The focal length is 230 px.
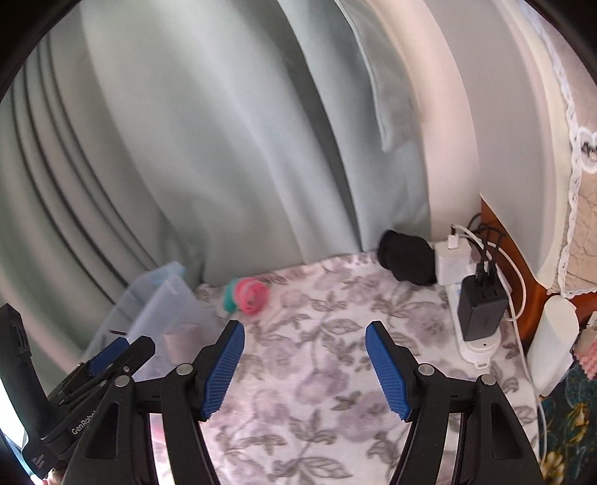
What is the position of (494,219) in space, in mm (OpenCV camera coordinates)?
(249, -53, 215)

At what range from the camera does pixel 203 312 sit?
0.38 metres

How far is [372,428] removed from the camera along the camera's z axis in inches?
7.40

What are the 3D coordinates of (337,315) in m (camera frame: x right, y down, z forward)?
(0.054, 0.082, 0.335)

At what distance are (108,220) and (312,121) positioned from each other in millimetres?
483

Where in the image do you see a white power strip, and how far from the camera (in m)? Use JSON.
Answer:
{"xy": [481, 354], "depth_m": 0.175}

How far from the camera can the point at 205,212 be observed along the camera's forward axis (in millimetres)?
399

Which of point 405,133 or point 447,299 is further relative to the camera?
point 447,299

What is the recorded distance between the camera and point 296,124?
0.24 m

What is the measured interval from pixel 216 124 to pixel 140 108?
159 millimetres

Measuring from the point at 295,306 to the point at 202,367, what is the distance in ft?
1.04

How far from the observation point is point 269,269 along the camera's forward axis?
47.9 cm

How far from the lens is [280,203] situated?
1.233 feet

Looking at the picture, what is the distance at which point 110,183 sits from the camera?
0.36 meters

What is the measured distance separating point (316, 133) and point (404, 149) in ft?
0.41

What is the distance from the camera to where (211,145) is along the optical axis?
301 mm

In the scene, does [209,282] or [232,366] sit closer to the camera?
[232,366]

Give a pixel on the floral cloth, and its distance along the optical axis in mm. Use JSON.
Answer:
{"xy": [316, 392], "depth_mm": 252}

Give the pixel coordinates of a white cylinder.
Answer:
(552, 335)

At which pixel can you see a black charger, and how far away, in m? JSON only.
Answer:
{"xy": [481, 309], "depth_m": 0.154}

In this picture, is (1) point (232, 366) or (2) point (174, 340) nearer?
(1) point (232, 366)
